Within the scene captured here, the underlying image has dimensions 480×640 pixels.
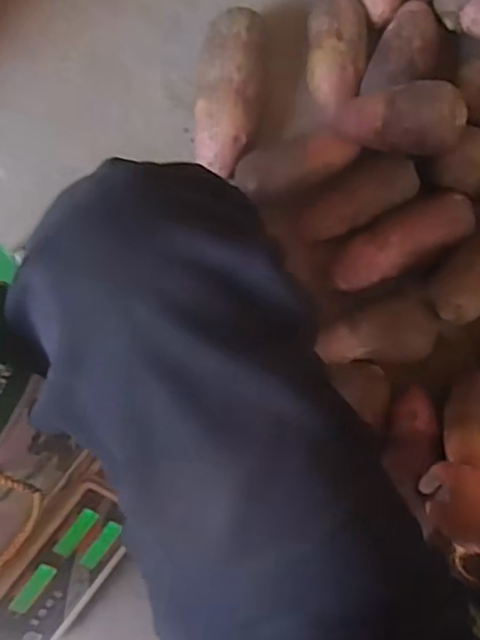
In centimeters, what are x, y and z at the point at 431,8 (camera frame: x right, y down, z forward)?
(23.7, -37.8, 77.0)

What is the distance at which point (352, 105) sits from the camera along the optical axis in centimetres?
70.0

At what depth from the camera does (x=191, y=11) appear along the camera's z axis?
833 mm

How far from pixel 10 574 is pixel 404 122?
2.038 ft

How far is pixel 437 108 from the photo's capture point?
0.65 m

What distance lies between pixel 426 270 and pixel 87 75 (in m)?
0.50

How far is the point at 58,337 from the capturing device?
0.972ft

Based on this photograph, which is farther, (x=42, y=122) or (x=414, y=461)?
(x=42, y=122)

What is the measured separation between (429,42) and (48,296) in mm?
634

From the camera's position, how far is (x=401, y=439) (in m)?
0.64

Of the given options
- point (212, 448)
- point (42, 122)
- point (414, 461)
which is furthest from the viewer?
point (42, 122)

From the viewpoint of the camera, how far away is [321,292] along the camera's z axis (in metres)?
0.73

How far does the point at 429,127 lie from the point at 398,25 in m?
0.17

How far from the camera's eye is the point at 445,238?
673mm

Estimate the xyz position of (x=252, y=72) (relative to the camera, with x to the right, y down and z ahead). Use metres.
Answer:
(0.018, -0.282, 0.741)

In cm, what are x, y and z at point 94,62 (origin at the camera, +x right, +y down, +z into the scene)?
(-18.0, -32.4, 84.1)

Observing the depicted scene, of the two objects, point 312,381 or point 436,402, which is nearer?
point 312,381

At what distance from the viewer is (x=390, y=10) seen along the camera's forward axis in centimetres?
76.7

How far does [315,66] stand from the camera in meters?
0.77

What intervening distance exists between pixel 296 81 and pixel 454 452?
497mm

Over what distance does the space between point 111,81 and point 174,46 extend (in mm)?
92

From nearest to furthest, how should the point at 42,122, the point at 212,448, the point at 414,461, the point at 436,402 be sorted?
the point at 212,448 < the point at 414,461 < the point at 436,402 < the point at 42,122

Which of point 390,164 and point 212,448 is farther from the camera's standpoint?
point 390,164
